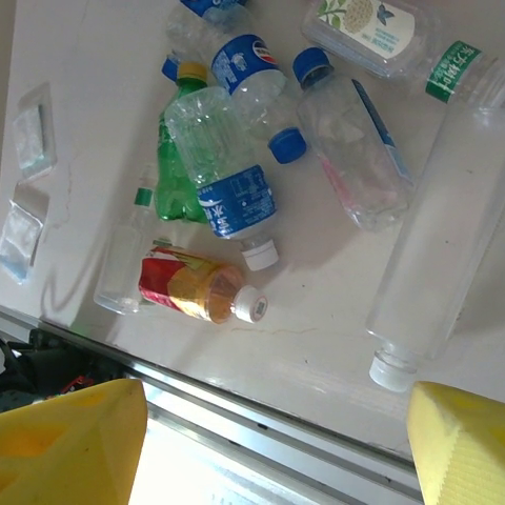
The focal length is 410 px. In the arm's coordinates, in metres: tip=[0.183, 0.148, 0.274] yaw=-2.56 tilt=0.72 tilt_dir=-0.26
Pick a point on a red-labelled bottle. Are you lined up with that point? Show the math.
Red-labelled bottle: pixel (195, 289)
Spot straight below the gripper: (435, 317)
Error right in the picture ~ -0.208 m
Error up in the picture ~ 0.013 m
Picture right, in the arm's axes = (cos(yaw), sin(yaw)) = (cos(-2.56), sin(-2.56)) = (-0.836, -0.549)
Picture up, in the arm's axes = (-sin(yaw), cos(yaw)) = (0.549, -0.836)
Move = error right * picture right + error up * picture up = -0.208 * (-0.836, -0.549) + 0.013 * (0.549, -0.836) = (0.181, 0.103) m
Target = tip + move = (0.183, 0.148) + (0.181, 0.103) = (0.364, 0.251) m
Distance to move = sqrt(0.181**2 + 0.103**2) = 0.208 m
Lined up (within 0.02 m)? 0.208 >= 0.02, so no
